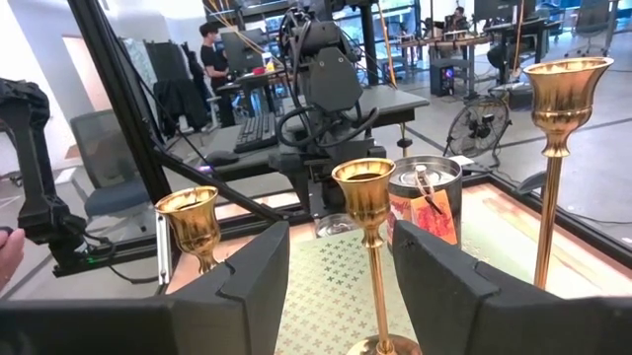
gripper advance needed to reach the gold holder located at (360,176) = 2.5 inches.
fingertip-to-gold holder located at (360,176) lateral offset = Right: 0.6 inches.
